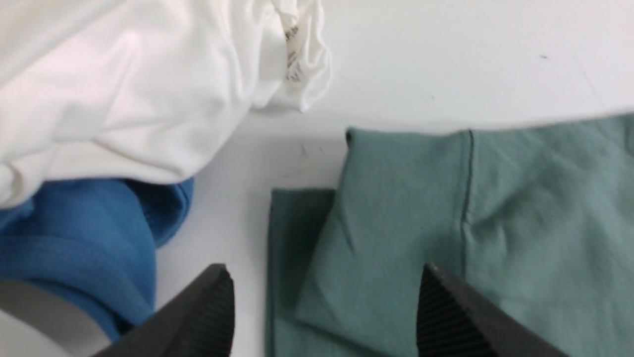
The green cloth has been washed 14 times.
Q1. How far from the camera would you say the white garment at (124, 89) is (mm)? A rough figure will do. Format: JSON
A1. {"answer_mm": 139}

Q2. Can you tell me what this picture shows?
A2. A gripper's two dark fingers are over a folded dark green cloth on a pale surface, with white and blue fabric piled on the left.

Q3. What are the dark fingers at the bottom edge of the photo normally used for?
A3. Gripping and picking things up

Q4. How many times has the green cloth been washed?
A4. 14 times

